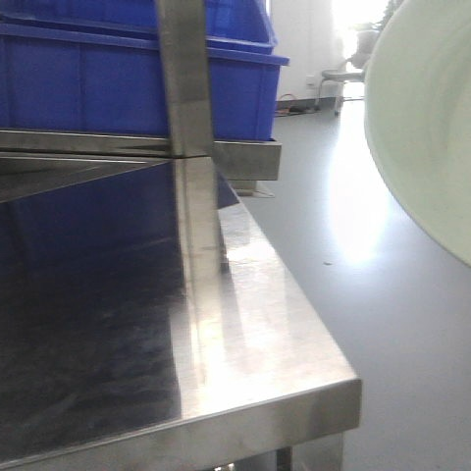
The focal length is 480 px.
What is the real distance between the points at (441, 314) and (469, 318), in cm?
9.5
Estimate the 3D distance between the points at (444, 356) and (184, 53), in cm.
120.7
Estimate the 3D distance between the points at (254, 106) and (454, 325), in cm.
115.9
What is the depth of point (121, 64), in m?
0.764
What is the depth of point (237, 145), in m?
0.847
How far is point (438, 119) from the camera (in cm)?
24.3
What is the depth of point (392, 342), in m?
1.574
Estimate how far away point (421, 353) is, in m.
1.522
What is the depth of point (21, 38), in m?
0.706
